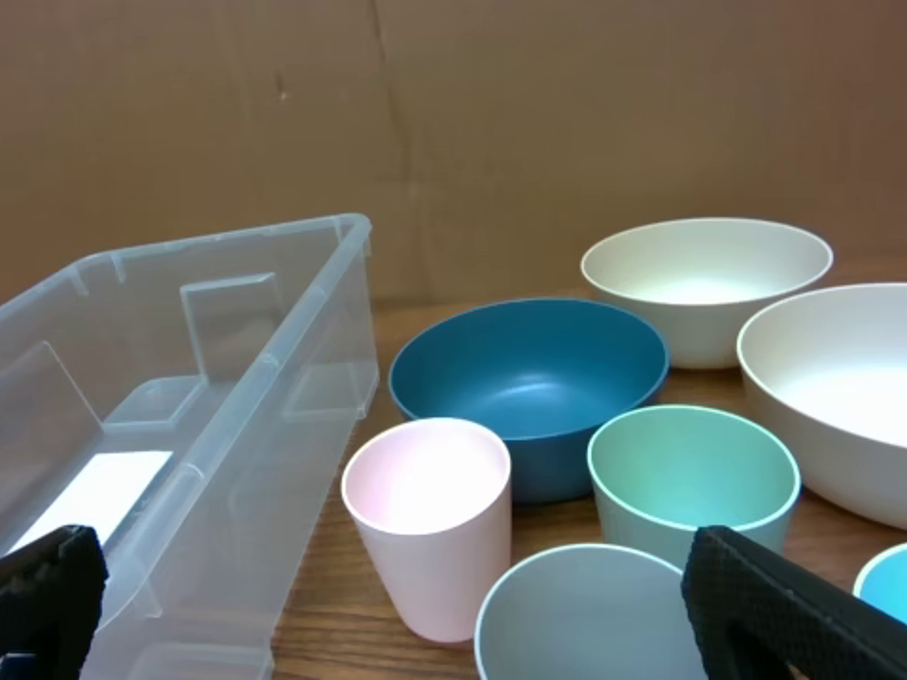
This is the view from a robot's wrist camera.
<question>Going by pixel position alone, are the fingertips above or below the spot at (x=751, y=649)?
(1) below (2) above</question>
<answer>(2)</answer>
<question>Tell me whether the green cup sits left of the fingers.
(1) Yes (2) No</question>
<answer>(2)</answer>
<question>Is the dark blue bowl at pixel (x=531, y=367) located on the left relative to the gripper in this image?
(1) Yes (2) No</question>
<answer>(2)</answer>
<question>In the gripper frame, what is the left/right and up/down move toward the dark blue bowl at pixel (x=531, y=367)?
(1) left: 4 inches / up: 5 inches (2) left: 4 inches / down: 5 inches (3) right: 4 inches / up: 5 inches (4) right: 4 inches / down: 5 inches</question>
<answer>(4)</answer>
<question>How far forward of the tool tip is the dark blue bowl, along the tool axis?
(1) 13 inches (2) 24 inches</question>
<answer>(1)</answer>
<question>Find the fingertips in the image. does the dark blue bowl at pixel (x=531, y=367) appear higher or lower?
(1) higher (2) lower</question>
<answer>(1)</answer>
